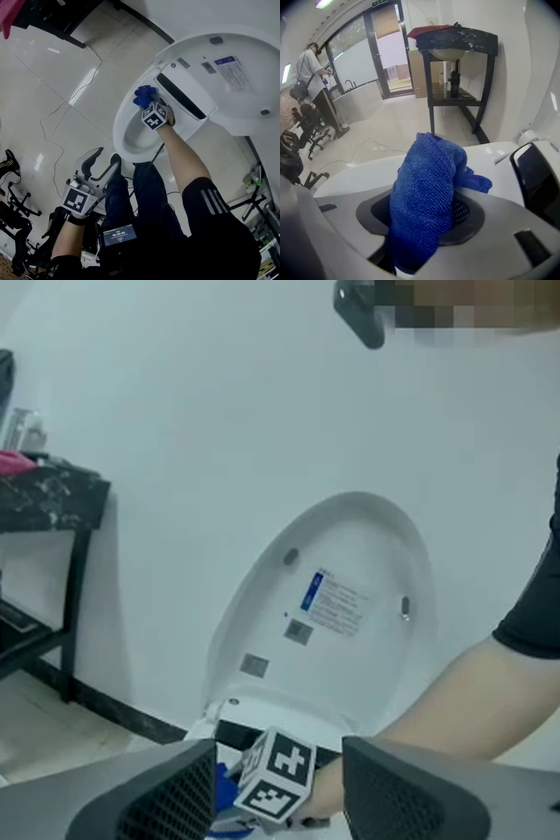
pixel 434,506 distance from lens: 59.0 cm
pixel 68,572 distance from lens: 75.5 cm
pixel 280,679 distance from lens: 48.8 cm
